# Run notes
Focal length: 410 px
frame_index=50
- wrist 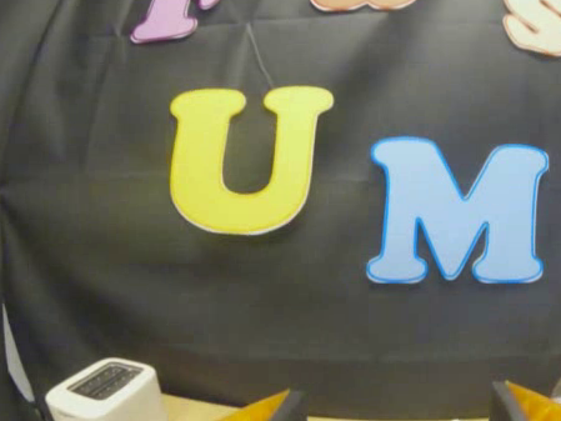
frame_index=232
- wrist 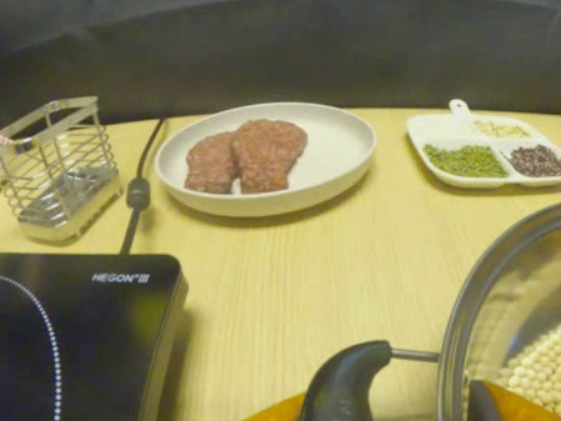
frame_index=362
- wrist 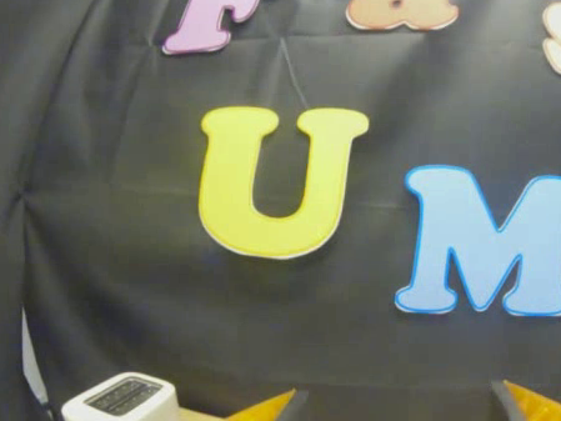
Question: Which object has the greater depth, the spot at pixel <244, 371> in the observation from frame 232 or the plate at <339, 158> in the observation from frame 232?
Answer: The plate at <339, 158> in the observation from frame 232

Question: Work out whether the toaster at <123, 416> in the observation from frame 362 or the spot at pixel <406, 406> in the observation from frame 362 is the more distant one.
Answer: The spot at pixel <406, 406> in the observation from frame 362

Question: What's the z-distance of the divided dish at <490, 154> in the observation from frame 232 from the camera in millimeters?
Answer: About 344 mm

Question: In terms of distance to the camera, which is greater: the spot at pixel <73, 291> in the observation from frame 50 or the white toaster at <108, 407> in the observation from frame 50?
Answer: The spot at pixel <73, 291> in the observation from frame 50

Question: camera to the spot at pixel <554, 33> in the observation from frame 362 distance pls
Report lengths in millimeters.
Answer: About 642 mm

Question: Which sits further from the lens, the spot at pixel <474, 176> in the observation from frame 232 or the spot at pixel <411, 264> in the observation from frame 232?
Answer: The spot at pixel <474, 176> in the observation from frame 232

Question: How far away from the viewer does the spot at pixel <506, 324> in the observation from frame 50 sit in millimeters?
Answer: About 684 mm

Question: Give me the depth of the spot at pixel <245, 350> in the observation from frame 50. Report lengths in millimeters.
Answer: About 815 mm

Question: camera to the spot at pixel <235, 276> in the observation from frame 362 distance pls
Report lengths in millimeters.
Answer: About 814 mm

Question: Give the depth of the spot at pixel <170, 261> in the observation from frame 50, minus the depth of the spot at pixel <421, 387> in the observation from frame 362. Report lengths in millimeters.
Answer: 139 mm

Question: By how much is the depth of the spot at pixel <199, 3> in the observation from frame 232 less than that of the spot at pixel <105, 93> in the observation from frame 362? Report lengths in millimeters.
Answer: 488 mm

